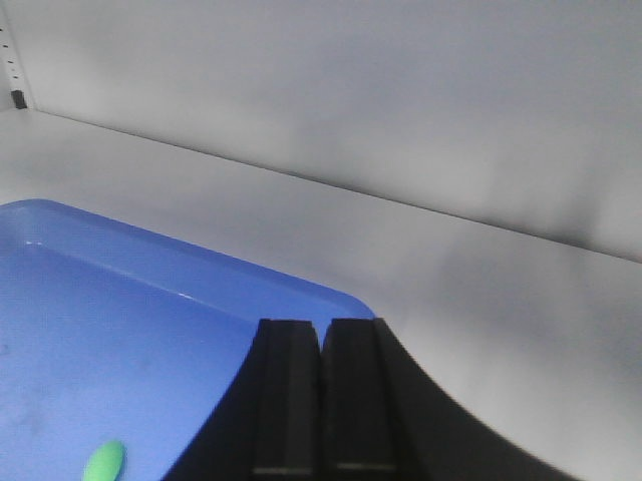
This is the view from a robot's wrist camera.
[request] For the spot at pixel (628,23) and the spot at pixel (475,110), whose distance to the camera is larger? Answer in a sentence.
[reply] The spot at pixel (475,110) is the farther one.
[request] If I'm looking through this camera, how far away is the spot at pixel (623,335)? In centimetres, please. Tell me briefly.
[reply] Estimated at 32.8 centimeters.
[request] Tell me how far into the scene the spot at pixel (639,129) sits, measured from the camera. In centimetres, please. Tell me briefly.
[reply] Roughly 35.2 centimeters from the viewpoint.
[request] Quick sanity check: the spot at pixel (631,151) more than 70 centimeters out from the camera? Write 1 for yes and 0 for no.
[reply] 0
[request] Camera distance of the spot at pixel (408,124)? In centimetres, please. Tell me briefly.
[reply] Maybe 43.2 centimeters.
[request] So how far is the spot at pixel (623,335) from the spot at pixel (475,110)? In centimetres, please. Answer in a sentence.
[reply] The distance is about 19.3 centimeters.
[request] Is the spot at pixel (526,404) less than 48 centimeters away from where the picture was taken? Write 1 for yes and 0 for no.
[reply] 1
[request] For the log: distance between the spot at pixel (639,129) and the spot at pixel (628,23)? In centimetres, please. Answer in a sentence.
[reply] I get 7.4 centimeters.
